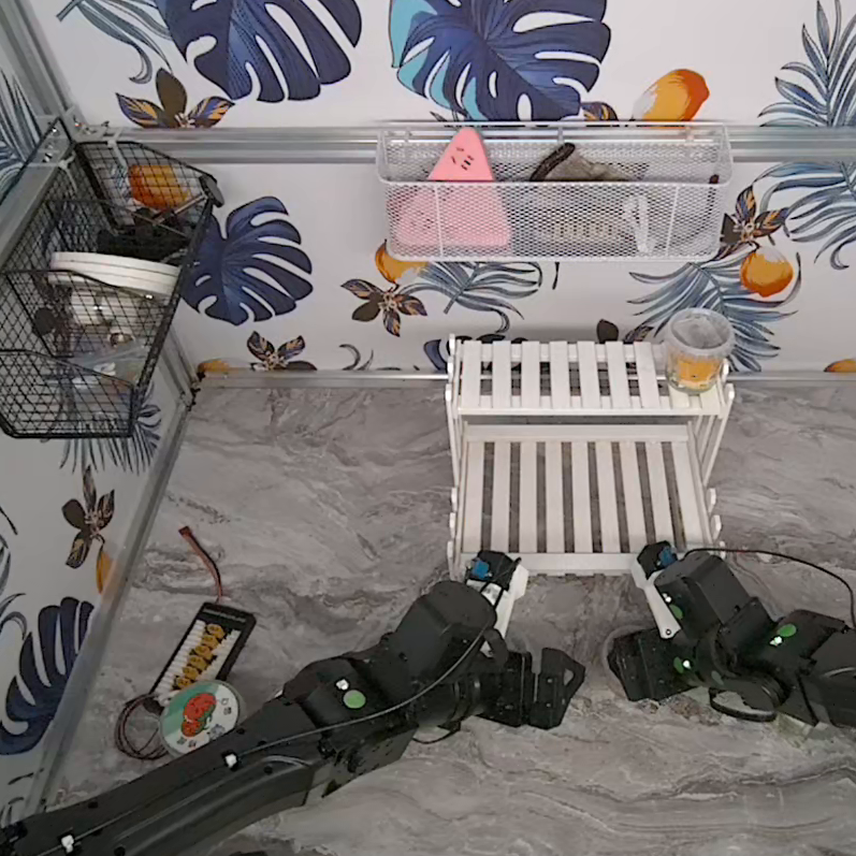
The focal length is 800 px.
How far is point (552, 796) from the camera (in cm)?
85.3
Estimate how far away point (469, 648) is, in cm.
60.9
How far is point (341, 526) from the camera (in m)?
1.075
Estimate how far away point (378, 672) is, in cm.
61.5
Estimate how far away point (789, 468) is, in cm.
113.7
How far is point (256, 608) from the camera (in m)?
0.991
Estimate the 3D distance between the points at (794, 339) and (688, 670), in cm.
67.1
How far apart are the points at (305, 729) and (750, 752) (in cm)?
53.9
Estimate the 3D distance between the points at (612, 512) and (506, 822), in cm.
35.2
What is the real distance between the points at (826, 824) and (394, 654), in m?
0.525
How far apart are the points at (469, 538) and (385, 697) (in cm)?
31.2
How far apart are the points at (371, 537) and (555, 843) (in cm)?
44.6
